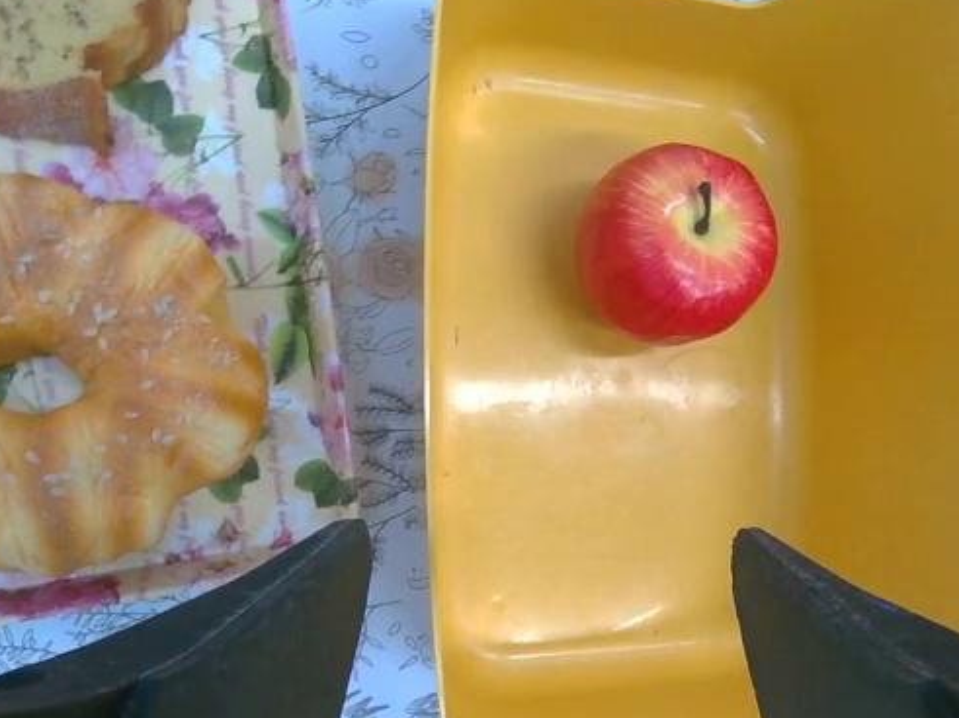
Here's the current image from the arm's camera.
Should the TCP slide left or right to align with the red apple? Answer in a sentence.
The side of the gripper that the red apple is on is the right.
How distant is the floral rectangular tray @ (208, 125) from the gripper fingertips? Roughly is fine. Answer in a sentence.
Right now, the floral rectangular tray is 246 mm from the gripper tips.
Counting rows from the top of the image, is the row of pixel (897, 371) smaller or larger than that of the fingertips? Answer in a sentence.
The row number is smaller for pixel (897, 371).
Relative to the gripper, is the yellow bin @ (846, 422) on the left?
No
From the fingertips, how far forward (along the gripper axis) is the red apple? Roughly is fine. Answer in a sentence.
The fingertips would draw even with the red apple after a forward move of 156 mm.
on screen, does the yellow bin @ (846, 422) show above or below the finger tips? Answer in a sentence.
The yellow bin @ (846, 422) appears above the finger tips in the 2D image.
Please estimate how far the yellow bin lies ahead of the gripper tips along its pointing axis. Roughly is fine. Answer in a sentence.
Moving straight along its axis, the tool tip reaches the level of the yellow bin after 149 mm.
